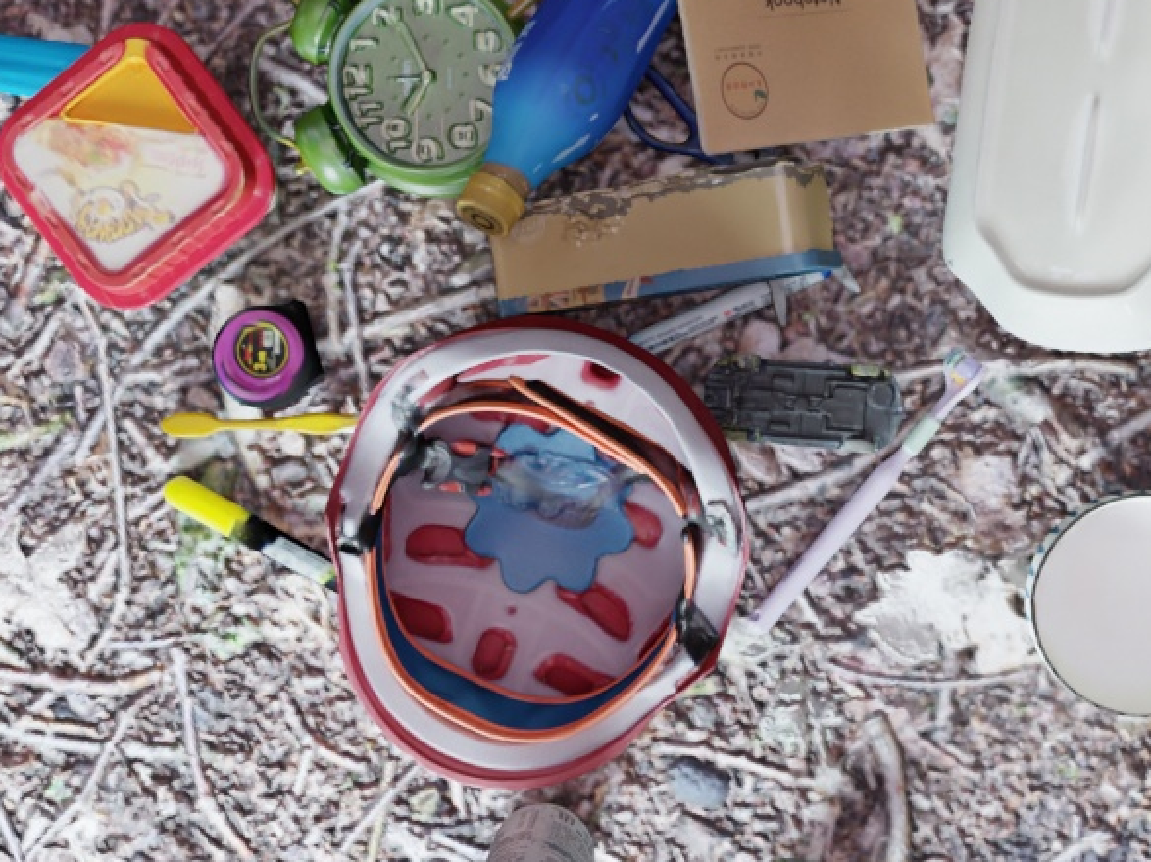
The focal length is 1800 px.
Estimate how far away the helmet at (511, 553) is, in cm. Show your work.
Edges: (534, 317), (534, 788)
Physical size across the view ≈ 24.3 cm
Apparent size = 788 − 317 = 471 px
Depth = focal length × physical size ÷ apparent size = 1800 × 24.3 ÷ 471 = 92.9 cm
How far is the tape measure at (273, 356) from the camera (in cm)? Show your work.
Edges: (269, 304), (269, 413)
Physical size across the view ≈ 5.9 cm
Apparent size = 413 − 304 = 109 px
Depth = focal length × physical size ÷ apparent size = 1800 × 5.9 ÷ 109 = 97.4 cm
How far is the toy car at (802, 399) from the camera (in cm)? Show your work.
Edges: (702, 397), (904, 411)
Physical size across the view ≈ 10.8 cm
Apparent size = √((904 − 702)² + (411 − 397)²) = 202 px
Depth = focal length × physical size ÷ apparent size = 1800 × 10.8 ÷ 202 = 96.2 cm
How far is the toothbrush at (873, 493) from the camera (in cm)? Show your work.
Edges: (973, 357), (757, 639)
Physical size across the view ≈ 19.2 cm
Apparent size = √((973 − 757)² + (639 − 357)²) = 355 px
Depth = focal length × physical size ÷ apparent size = 1800 × 19.2 ÷ 355 = 97.4 cm
